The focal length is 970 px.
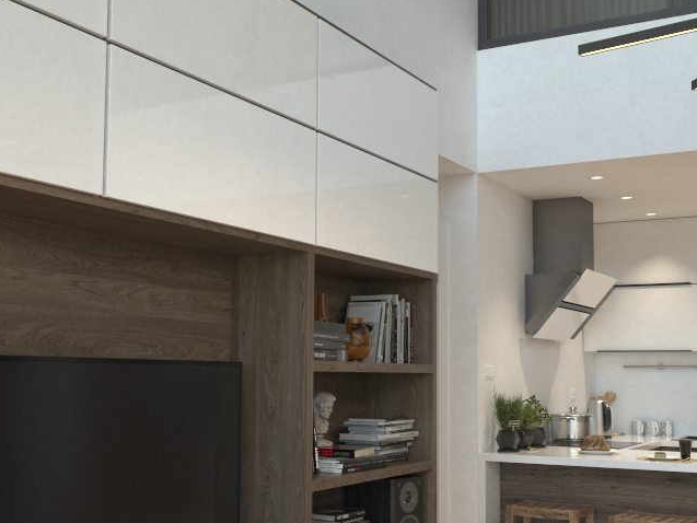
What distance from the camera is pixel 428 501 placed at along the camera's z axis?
3.98m

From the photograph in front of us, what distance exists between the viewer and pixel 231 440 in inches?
121

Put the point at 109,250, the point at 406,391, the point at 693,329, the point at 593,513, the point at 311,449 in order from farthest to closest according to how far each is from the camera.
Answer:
the point at 693,329 > the point at 593,513 > the point at 406,391 > the point at 311,449 > the point at 109,250

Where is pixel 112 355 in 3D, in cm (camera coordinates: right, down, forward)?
(-69, 27, 281)

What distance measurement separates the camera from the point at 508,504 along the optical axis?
16.6ft

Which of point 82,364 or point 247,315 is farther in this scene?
point 247,315

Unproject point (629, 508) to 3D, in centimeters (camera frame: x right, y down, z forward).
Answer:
(147, 129, 508)

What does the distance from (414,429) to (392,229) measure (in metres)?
0.89

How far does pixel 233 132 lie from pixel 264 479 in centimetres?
116

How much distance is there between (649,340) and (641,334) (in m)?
0.07

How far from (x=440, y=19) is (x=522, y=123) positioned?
0.74 m

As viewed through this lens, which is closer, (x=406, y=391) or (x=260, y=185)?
(x=260, y=185)

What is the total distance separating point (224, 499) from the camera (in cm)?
303

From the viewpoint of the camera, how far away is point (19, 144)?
2.12 metres

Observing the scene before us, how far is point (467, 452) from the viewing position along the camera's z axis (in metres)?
5.32

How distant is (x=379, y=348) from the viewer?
3819 millimetres

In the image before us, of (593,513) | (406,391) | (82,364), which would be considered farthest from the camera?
(593,513)

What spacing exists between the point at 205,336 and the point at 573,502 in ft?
9.32

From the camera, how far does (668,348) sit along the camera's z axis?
6.87 meters

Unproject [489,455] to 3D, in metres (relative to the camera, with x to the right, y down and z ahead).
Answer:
(0.76, 1.05, 5.25)

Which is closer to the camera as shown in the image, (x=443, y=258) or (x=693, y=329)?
(x=443, y=258)

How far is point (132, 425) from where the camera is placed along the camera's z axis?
2673 millimetres

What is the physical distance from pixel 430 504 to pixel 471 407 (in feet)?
4.66
